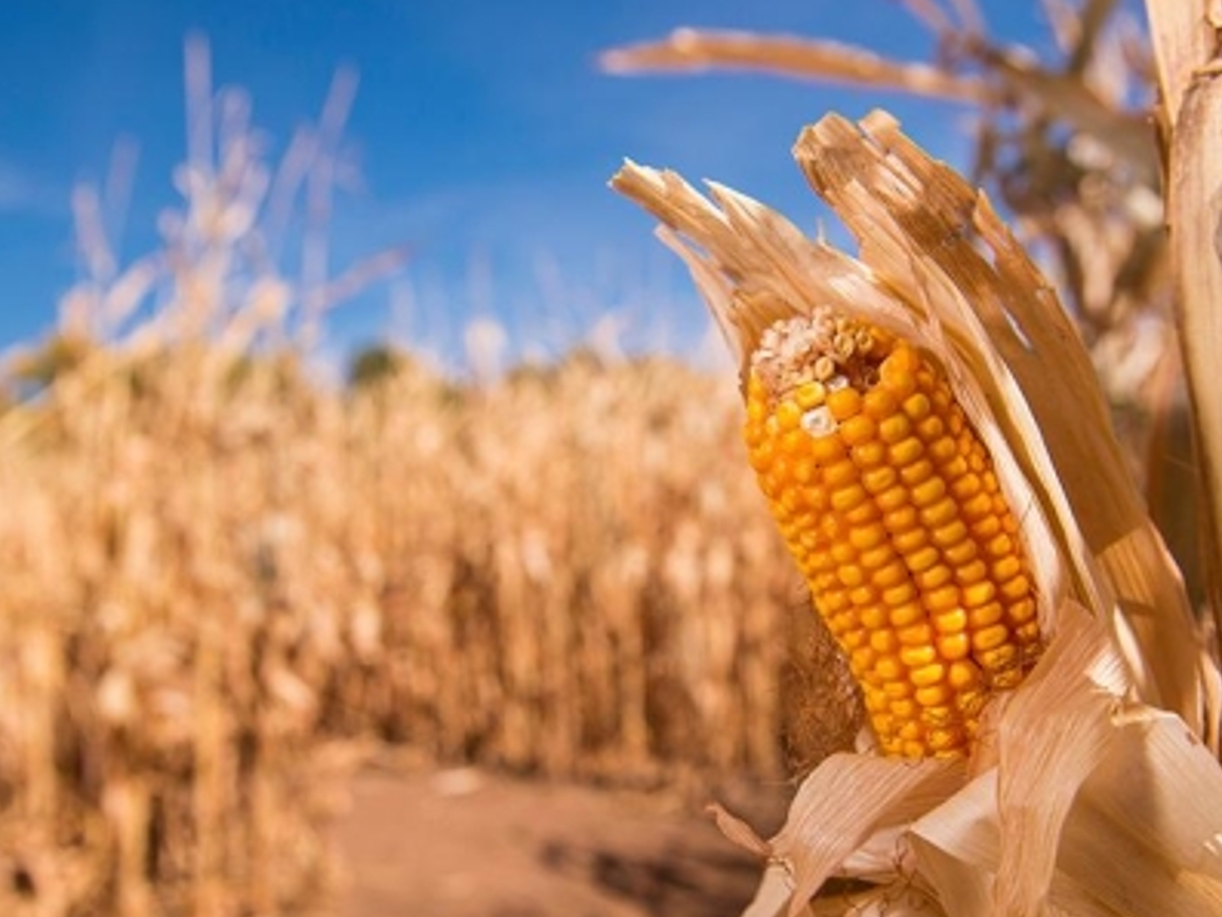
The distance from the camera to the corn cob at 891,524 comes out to 0.315 m.
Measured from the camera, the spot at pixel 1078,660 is 0.294 m away.
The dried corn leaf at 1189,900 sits 0.278 m from the camera.
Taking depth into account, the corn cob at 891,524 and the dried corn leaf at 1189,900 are 0.097 m apart.
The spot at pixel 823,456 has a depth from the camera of 0.310 m.
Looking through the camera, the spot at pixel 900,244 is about 0.298 m away.
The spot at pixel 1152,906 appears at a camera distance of 0.283 m.
